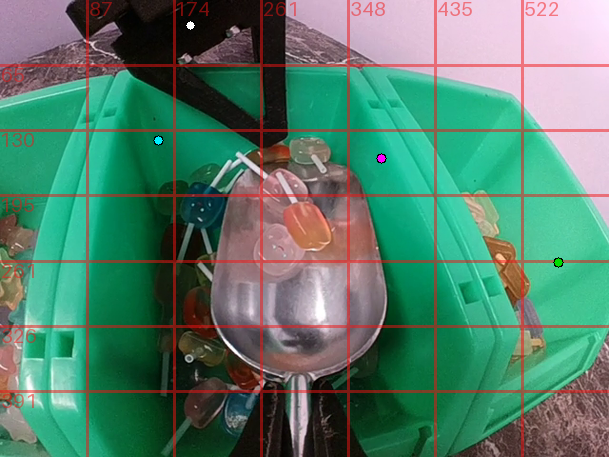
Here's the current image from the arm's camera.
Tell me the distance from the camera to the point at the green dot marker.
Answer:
Depth: 15.2 centimetres.
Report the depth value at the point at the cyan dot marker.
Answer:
Its depth is about 14.9 centimetres.
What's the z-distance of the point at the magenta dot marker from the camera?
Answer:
12.2 centimetres or so.
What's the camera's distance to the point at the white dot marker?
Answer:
Its depth is about 9.5 centimetres.
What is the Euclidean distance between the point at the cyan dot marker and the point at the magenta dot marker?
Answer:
Estimated: 10.7 centimetres.
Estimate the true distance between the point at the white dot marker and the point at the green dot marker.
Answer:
It's about 22.3 centimetres.
